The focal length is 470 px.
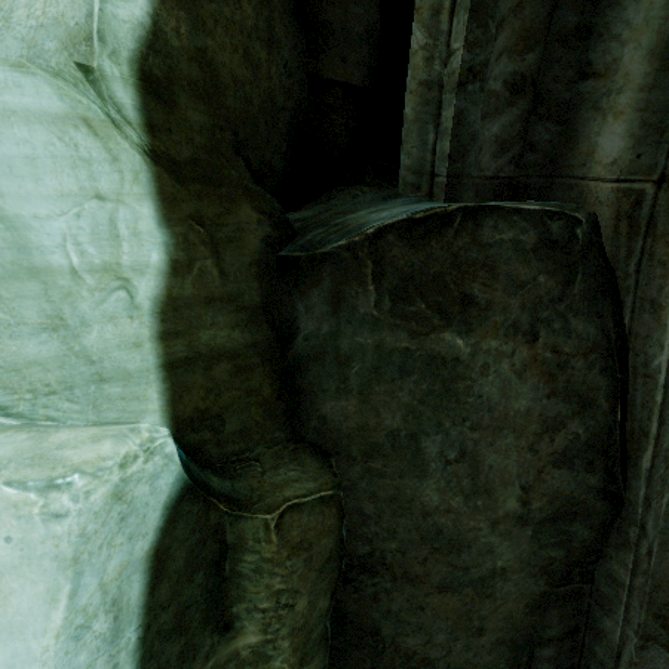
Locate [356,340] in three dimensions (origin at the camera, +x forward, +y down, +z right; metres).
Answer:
(1.46, 0.02, 0.07)

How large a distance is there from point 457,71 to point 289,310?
0.98m

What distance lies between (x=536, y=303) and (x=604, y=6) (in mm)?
888

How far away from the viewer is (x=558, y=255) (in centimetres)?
143

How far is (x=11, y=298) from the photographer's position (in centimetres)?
111

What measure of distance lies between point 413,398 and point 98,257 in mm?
967

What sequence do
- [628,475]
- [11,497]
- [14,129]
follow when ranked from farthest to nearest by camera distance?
[628,475] → [14,129] → [11,497]

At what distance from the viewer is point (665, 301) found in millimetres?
1464

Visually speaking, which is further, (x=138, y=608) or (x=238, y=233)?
(x=238, y=233)

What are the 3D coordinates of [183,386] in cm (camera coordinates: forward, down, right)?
(135, 15, -42)

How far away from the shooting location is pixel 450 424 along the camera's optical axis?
5.00ft

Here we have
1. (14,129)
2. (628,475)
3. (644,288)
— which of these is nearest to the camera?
(14,129)

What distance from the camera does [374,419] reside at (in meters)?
1.53

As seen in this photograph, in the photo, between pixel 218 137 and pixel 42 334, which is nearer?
pixel 42 334

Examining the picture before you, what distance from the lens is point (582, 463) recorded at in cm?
157

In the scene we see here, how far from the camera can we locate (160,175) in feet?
4.22

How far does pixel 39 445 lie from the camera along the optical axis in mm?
926

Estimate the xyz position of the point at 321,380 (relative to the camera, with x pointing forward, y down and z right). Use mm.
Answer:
(1505, 147, -38)

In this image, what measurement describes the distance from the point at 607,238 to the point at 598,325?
0.94 feet

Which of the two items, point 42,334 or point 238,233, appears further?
point 238,233

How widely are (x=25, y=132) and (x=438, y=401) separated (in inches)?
50.6

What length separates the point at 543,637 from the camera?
6.30 feet

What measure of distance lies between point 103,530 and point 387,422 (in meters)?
0.88
